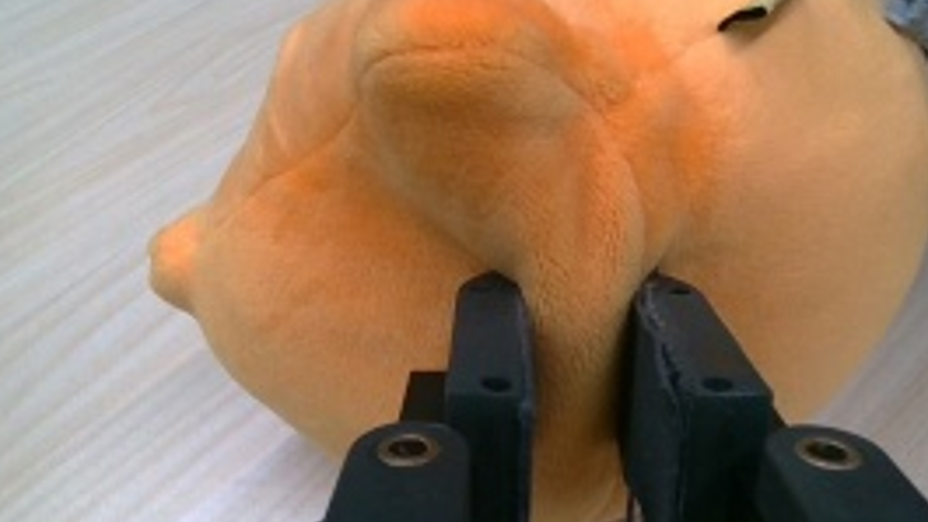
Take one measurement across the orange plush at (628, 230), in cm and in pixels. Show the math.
Real size ≈ 10.8 cm
Opposite edges: (304, 18), (846, 373)
Size in pixels = √((846 − 304)² + (373 − 18)²) = 648 px
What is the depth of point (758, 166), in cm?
10.3
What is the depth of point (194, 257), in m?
0.133
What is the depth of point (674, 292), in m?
0.097
